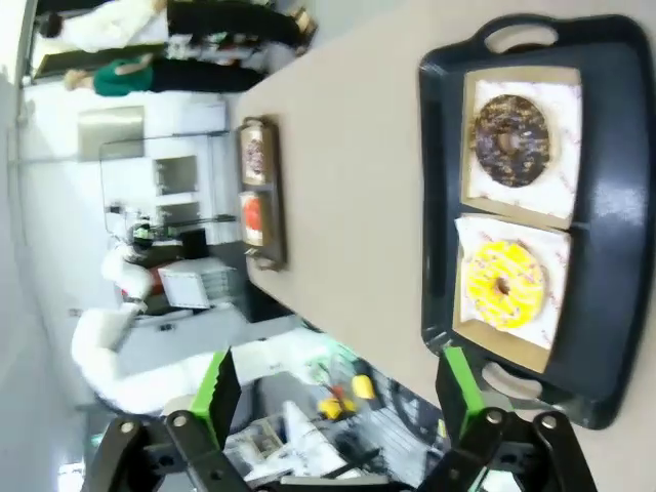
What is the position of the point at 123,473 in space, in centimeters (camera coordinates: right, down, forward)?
(-5.5, 5.8, 7.6)

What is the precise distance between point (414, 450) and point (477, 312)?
608mm

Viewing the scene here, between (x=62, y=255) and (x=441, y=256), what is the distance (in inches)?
180.68

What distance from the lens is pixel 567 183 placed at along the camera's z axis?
0.963 feet

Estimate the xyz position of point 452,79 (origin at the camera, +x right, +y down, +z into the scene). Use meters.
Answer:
(0.149, -0.213, 0.400)

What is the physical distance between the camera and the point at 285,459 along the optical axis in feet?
3.80

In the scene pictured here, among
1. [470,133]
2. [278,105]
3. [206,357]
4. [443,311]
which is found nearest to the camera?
[470,133]

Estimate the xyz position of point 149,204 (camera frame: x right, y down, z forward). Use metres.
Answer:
(-2.200, -0.616, 4.139)

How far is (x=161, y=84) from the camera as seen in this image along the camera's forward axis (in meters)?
2.45

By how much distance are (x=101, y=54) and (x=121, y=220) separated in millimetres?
2124

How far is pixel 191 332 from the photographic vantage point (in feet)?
14.19

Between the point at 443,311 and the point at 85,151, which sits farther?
the point at 85,151

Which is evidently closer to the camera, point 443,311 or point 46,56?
point 443,311

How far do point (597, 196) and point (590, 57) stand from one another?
13.3cm

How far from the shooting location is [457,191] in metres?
0.43

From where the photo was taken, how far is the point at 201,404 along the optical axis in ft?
0.34

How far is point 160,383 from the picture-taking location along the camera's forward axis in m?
0.87

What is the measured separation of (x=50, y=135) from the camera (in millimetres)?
3330

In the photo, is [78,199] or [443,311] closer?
[443,311]

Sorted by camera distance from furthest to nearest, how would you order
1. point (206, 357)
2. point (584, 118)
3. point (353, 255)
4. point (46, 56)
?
point (46, 56) → point (206, 357) → point (353, 255) → point (584, 118)

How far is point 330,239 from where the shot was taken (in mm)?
722

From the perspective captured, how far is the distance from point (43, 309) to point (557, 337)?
16.219ft

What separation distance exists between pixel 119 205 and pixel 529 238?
4.56 metres
